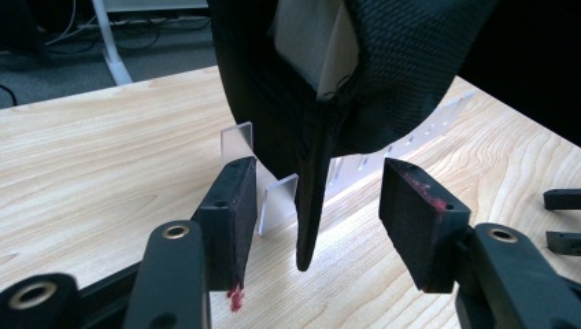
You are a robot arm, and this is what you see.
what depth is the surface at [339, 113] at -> about 9.4 centimeters
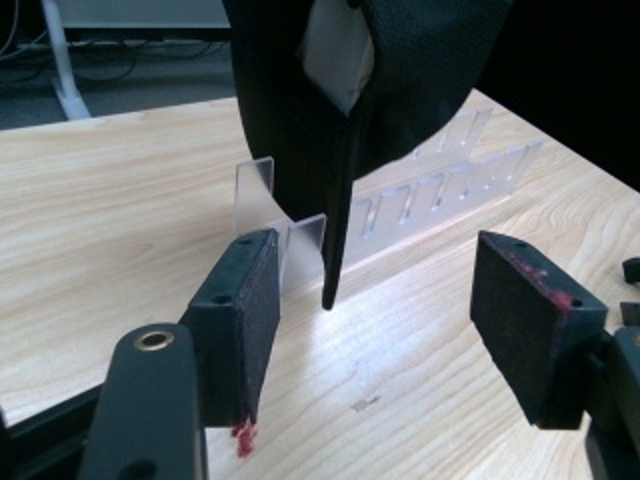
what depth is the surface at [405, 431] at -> about 25.3 centimeters
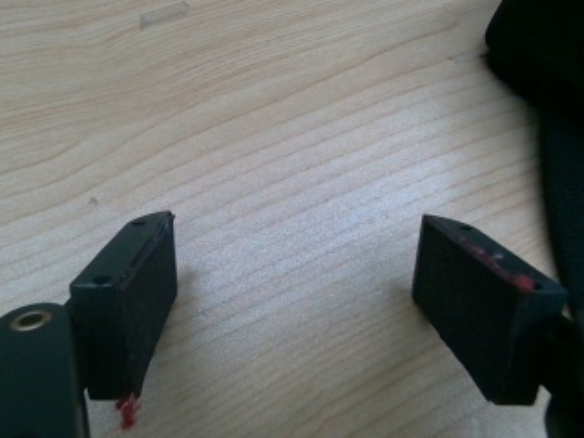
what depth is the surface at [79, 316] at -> about 6.2 centimeters
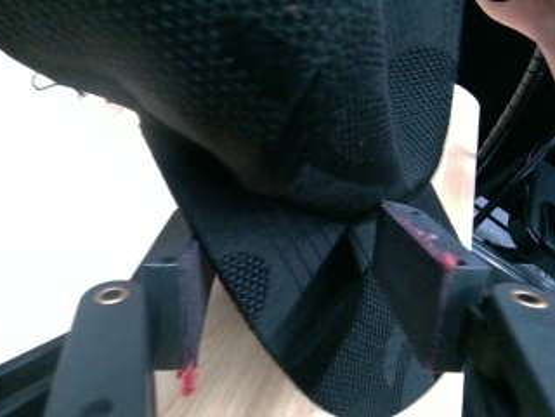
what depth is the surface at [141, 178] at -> about 21.2 centimeters
